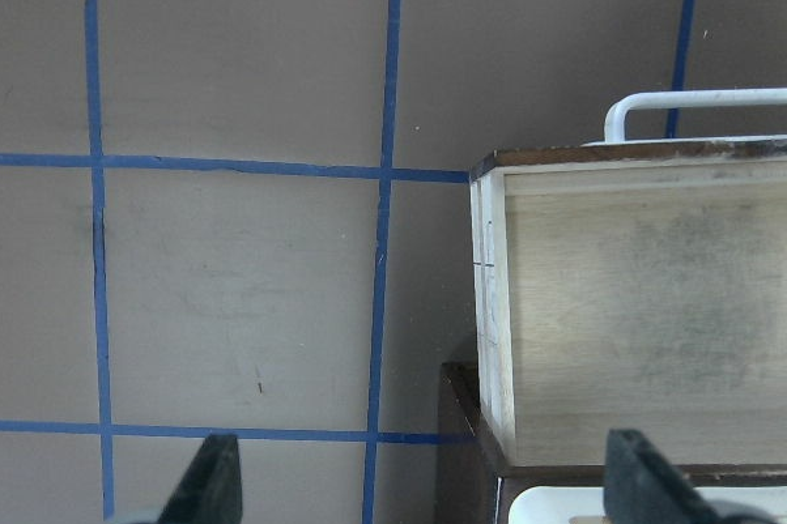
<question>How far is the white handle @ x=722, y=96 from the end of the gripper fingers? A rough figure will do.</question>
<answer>about 333 millimeters</answer>
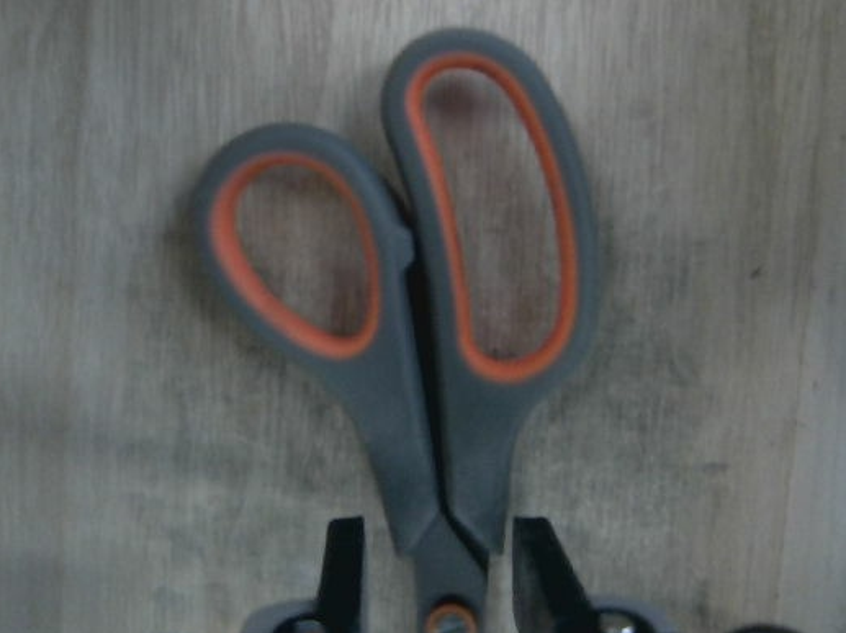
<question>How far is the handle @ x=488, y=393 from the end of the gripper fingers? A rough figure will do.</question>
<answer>about 38 millimeters</answer>
